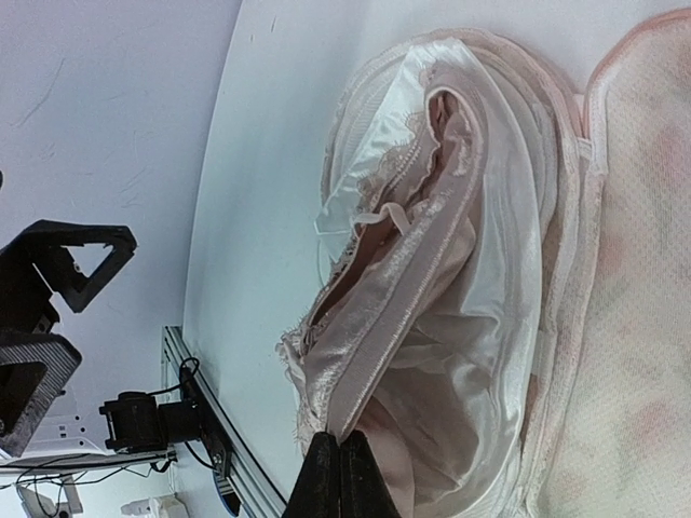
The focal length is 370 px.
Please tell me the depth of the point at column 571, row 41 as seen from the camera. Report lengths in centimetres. around 14 centimetres
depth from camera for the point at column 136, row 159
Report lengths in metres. around 0.49 metres
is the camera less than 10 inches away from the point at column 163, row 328 no
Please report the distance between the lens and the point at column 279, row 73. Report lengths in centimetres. around 37 centimetres
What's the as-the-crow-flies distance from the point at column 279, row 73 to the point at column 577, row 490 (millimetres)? around 437 millimetres
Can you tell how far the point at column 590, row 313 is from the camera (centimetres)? around 14 centimetres
